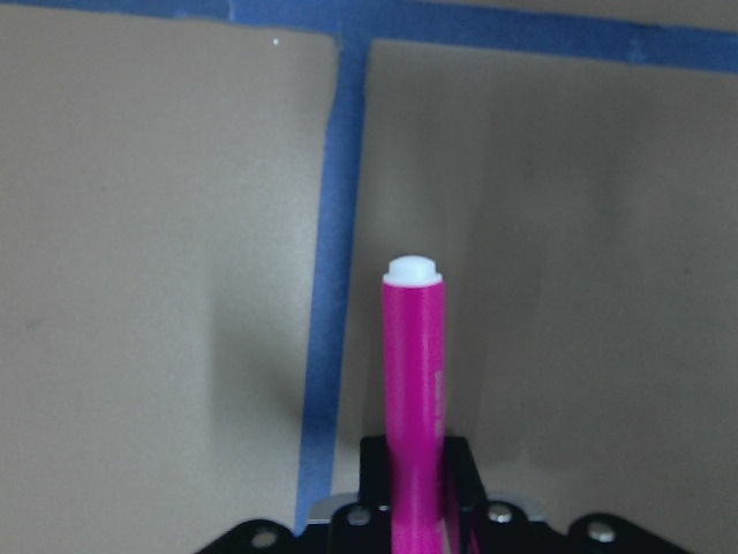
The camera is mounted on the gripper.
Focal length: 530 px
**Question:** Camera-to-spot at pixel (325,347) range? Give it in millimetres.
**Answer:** Looking through the camera, the spot at pixel (325,347) is about 161 mm away.

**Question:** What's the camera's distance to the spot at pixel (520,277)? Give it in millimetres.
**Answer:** The distance between the lens and the spot at pixel (520,277) is 153 mm.

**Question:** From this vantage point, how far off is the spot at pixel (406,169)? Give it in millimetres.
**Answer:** The distance between the lens and the spot at pixel (406,169) is 150 mm.

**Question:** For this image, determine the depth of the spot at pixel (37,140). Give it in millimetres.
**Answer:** The distance from the camera to the spot at pixel (37,140) is 153 mm.

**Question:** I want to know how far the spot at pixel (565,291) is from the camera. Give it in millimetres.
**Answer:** The distance from the camera to the spot at pixel (565,291) is 153 mm.

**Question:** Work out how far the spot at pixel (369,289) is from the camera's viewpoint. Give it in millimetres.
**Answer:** By my estimate, the spot at pixel (369,289) is 157 mm from the camera.

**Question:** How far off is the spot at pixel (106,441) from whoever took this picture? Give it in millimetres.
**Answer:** The image puts the spot at pixel (106,441) at a depth of 169 mm.

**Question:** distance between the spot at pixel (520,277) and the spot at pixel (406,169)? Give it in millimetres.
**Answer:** The distance separating the spot at pixel (520,277) and the spot at pixel (406,169) is roughly 45 mm.

